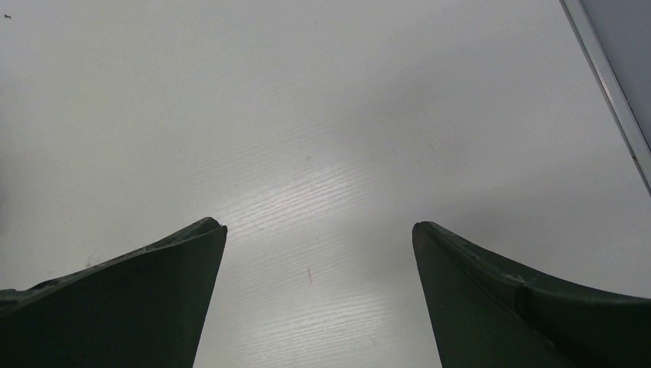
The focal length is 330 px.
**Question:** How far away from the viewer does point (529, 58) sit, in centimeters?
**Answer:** 30.1 cm

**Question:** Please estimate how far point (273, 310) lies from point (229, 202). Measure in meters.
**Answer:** 0.118 m

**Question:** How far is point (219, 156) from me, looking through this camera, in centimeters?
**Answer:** 35.1 cm

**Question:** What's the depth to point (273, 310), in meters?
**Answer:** 0.331 m

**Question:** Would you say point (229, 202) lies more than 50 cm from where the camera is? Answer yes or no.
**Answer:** no

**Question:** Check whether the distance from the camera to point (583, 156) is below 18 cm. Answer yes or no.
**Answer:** no

